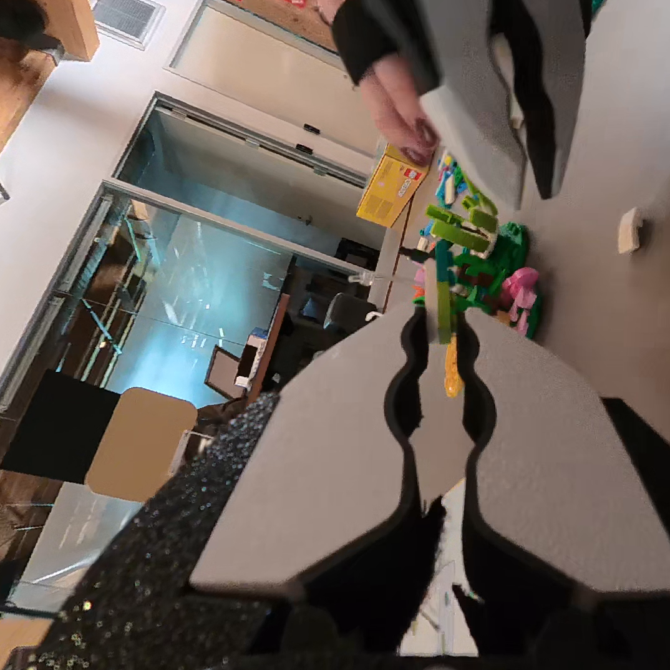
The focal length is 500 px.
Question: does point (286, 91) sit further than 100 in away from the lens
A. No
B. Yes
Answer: B

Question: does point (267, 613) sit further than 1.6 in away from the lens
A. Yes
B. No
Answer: A

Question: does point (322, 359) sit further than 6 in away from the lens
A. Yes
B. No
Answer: B

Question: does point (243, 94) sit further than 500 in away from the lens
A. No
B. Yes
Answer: A

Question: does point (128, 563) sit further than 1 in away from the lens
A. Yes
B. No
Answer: A

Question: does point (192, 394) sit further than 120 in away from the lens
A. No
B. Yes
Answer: B

